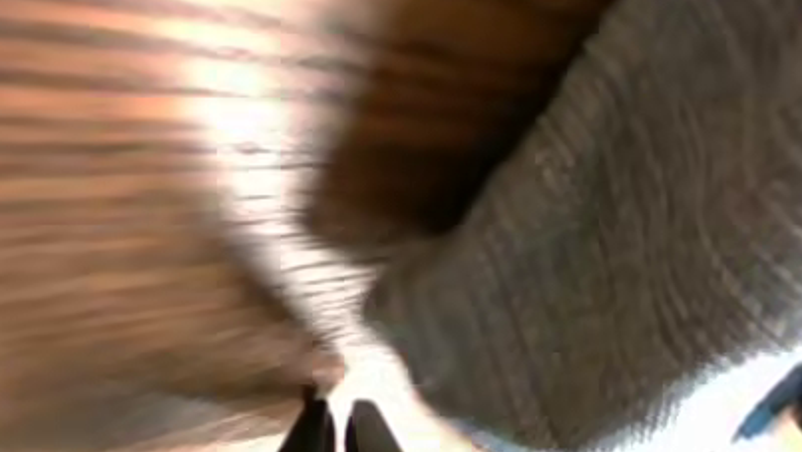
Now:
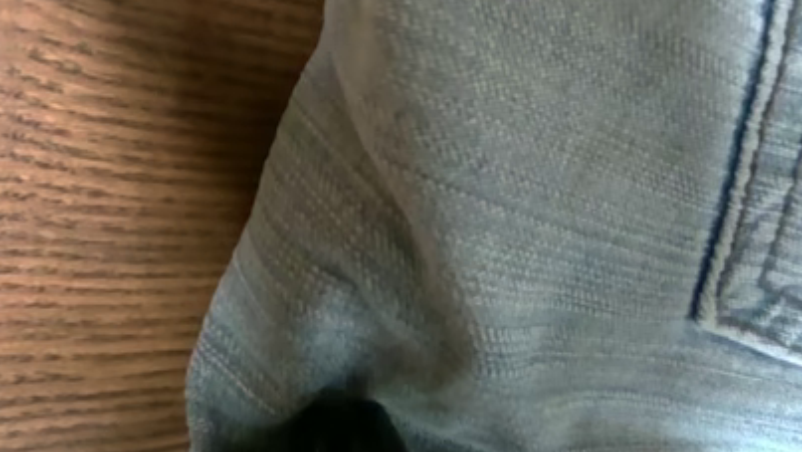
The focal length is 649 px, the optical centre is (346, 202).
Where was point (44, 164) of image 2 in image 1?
out of view
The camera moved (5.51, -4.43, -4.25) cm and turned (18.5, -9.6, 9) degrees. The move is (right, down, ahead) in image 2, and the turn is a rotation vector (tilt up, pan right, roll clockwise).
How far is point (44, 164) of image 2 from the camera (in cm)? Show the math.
In image 1: out of view, so can't triangulate
Depth: about 7.4 cm
